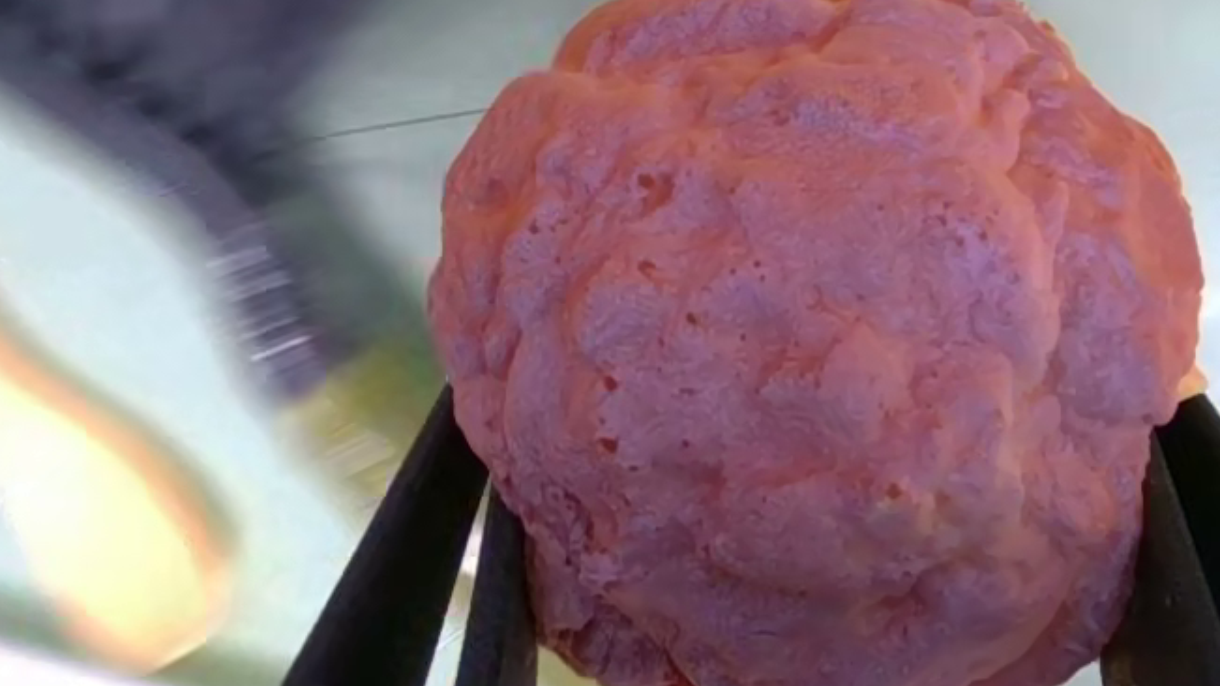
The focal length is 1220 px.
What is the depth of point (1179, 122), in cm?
17.9
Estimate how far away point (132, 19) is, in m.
0.17
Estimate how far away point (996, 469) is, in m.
0.09
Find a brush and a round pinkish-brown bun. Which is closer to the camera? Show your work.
Brush: pixel (107, 510), depth ≈ 25.0 cm
Round pinkish-brown bun: pixel (814, 291), depth ≈ 9.1 cm
Compare the depths: 9.1 < 25.0
Closer to the camera: round pinkish-brown bun
